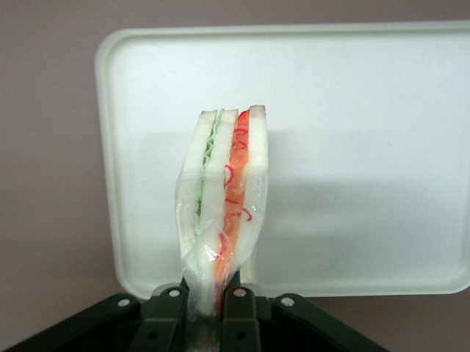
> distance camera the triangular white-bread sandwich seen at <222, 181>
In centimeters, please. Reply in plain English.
In camera coordinates, the triangular white-bread sandwich seen at <222, 181> has a depth of 16 cm.
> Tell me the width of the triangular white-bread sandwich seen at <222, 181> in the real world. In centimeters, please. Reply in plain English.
The true width of the triangular white-bread sandwich seen at <222, 181> is 5 cm.
